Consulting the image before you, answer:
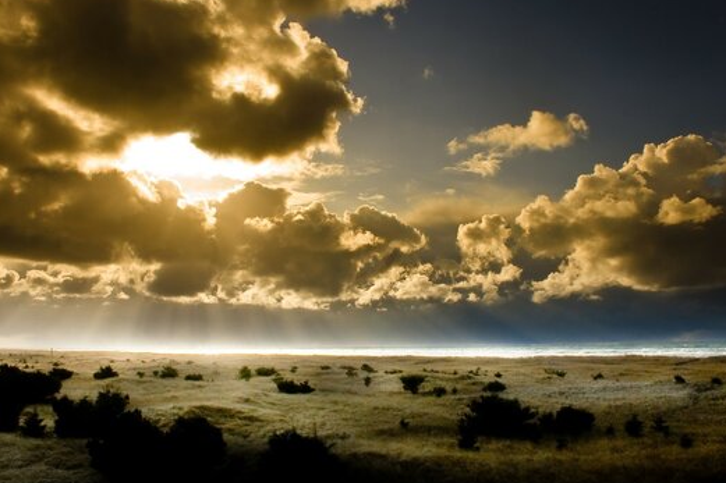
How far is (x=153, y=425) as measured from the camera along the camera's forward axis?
16.5 m

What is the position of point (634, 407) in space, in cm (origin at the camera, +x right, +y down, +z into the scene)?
(1067, 654, 2152)

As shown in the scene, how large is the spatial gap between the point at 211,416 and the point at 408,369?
104ft

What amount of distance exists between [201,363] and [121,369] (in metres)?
9.79

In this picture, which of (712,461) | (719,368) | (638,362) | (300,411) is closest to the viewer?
(712,461)

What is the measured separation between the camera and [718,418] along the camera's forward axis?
1932cm

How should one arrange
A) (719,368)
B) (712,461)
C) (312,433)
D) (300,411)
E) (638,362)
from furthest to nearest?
(638,362), (719,368), (300,411), (312,433), (712,461)

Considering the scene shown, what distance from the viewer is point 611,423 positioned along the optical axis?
62.9 feet

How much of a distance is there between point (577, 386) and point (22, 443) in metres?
25.2

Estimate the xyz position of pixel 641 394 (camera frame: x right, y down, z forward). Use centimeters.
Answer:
(1255, 693, 2469)

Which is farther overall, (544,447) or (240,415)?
(240,415)

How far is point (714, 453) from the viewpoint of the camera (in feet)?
48.7

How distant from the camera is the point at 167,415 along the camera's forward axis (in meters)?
19.4

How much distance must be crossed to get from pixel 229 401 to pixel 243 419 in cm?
396

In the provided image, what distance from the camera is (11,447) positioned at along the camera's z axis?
1569 centimetres

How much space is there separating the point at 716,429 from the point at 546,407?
6.30 m

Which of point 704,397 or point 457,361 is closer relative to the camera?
point 704,397

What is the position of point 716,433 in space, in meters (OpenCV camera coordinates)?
(11.03, 6.01, 17.14)

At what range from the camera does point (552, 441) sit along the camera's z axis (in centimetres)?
1699

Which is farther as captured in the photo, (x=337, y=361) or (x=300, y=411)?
(x=337, y=361)

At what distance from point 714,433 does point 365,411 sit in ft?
38.4

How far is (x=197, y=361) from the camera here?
5681cm

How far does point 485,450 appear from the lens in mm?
15919
